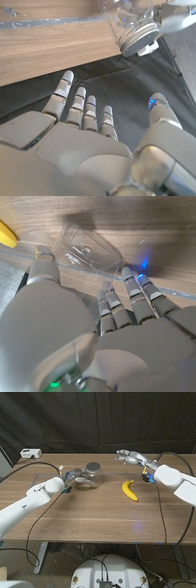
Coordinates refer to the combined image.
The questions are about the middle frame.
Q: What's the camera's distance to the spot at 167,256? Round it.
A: 13 centimeters
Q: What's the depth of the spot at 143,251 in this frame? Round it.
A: 13 centimeters
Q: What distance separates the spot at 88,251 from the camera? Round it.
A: 13 centimeters
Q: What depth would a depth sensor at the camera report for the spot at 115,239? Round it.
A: 13 centimeters
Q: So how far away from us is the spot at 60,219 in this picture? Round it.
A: 14 centimeters
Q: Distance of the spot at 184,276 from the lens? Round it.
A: 14 centimeters
